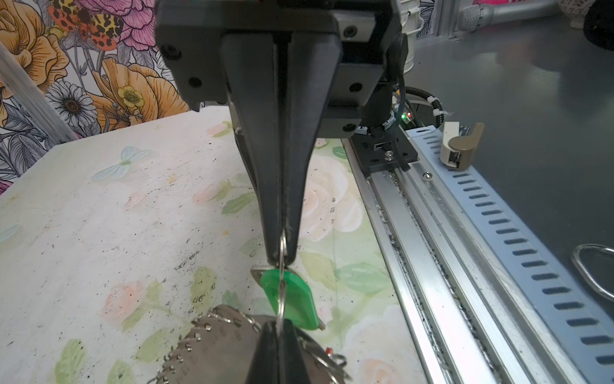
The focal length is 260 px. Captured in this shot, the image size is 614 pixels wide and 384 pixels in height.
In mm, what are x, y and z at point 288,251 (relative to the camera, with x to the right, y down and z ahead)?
(-7, 20, 93)

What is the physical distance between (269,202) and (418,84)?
48.5 centimetres

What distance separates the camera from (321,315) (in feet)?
0.75

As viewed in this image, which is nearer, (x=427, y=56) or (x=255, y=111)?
(x=255, y=111)

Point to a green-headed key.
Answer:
[292,297]

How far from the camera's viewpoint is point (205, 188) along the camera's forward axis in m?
0.38

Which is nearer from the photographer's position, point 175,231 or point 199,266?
point 199,266

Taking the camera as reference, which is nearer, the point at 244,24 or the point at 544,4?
the point at 244,24

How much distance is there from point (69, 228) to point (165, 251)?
0.20 metres

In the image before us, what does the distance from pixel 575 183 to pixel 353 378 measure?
0.28 metres

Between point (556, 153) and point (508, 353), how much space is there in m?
0.23

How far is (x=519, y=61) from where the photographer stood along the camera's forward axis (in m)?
0.47

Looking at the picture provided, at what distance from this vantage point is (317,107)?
0.314 feet

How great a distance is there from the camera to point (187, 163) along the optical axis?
43.6cm

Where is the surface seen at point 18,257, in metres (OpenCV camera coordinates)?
(-0.430, 0.092, 0.338)

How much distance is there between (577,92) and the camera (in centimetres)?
38.8

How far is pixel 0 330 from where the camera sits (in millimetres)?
258

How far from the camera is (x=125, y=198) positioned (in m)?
0.40
